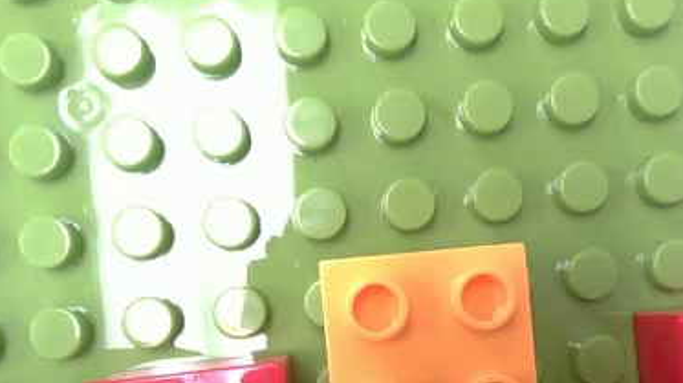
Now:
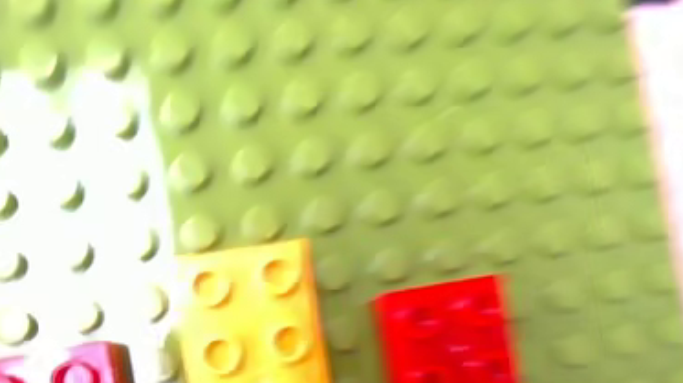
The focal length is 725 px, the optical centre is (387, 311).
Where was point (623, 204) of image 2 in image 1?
out of view
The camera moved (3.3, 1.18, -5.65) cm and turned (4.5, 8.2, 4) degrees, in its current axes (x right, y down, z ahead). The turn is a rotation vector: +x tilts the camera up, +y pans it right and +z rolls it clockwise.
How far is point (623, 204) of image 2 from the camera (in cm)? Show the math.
Match in image 1: out of view, so can't triangulate
Depth by eye: about 21.4 cm
